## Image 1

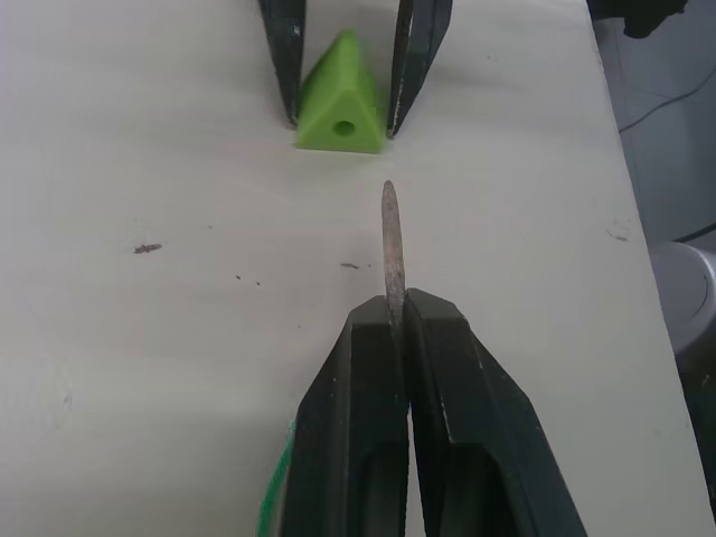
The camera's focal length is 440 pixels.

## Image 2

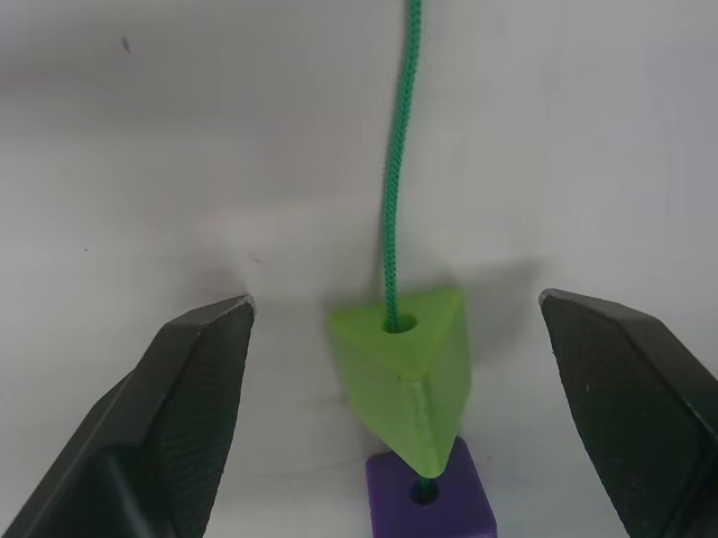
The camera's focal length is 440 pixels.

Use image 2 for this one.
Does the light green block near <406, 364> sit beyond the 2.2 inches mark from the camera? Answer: Yep.
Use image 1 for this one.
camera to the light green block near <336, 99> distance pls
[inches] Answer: 5.4 inches.
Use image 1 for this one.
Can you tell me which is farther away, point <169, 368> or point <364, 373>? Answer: Point <169, 368>.
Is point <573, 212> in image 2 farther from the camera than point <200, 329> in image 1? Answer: Nope.
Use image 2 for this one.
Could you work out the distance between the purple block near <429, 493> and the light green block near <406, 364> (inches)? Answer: 2.0 inches.
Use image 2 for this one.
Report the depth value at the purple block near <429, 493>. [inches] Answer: 4.4 inches.
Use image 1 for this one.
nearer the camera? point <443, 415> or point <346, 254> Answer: Point <443, 415>.
